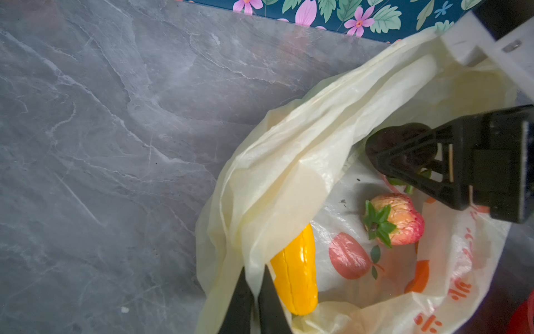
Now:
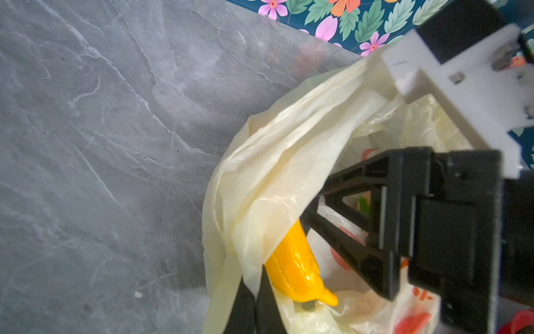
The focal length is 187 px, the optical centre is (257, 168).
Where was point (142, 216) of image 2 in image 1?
[124, 233]
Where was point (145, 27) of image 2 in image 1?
[117, 46]
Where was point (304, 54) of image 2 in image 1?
[283, 44]
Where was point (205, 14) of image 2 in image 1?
[176, 22]
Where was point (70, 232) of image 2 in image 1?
[56, 257]
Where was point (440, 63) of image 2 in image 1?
moved
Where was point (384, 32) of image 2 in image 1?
[368, 5]
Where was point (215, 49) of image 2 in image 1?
[189, 55]
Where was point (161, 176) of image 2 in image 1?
[141, 190]
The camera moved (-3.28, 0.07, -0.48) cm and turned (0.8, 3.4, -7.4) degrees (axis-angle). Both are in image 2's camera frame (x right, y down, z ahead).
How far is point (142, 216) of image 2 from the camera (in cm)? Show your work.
In image 1: (124, 233)
Lens distortion: small
Without the rotation = (124, 233) rotated by (-0.8, -3.4, 7.4) degrees = (98, 220)
Parallax in x = 98 - 142 = -44 px
Pixels from centre = 98 - 257 = -159 px
Depth = (focal length · move right - pixels from centre · move ahead) / parallax = (187 · (-3.28) - (-159) · (-0.48)) / (-44) = (-613.36 - 76.32) / (-44) = -689.68 / (-44) = 15.7 cm
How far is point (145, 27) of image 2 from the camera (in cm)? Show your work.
In image 1: (117, 46)
Lens distortion: small, but non-square pixels can throw off triangulation
Depth by eye ≈ 23.8 cm
